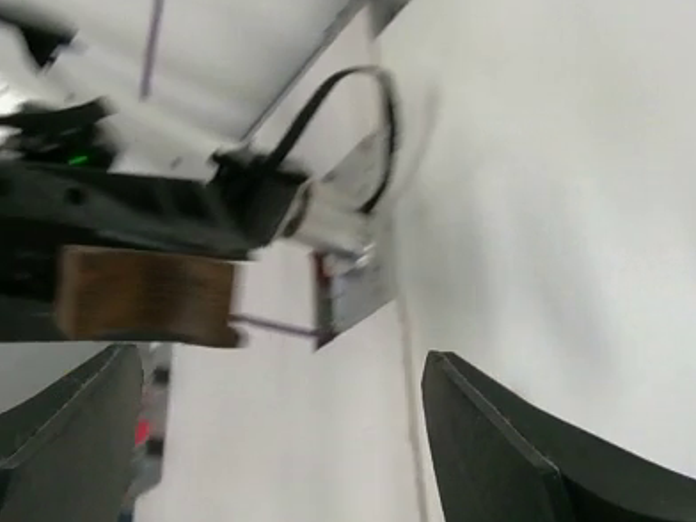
**Give me the depth of the surface at <576, 110>.
[A] 20.3 inches
[B] 40.1 inches**
A

**Could you estimate how far the surface at <205, 247> is from the camera?
[A] 6.4 inches
[B] 18.1 inches
[C] 10.8 inches
[D] 3.8 inches**
C

**Camera distance of the surface at <517, 416>?
[A] 4.1 inches
[B] 1.9 inches
[C] 18.9 inches
[D] 8.8 inches**
A

**Please determine how far apart the surface at <205, 247> and the surface at <517, 416> are.
[A] 30.6 inches
[B] 7.4 inches
[C] 11.9 inches
[D] 19.1 inches**
B

**Compute the depth of the surface at <636, 370> in camera coordinates.
[A] 16.5 inches
[B] 11.7 inches
[C] 8.3 inches**
A

**Say how far the surface at <636, 370> is from the surface at <609, 7>.
[A] 10.5 inches
[B] 22.4 inches**
A

**Camera-to-surface at <411, 366> range?
[A] 49.5 inches
[B] 106.0 inches
[C] 23.1 inches
[D] 10.8 inches**
C

**Is distance camera to the surface at <609, 7> smaller than 30 inches?
[A] No
[B] Yes**
B

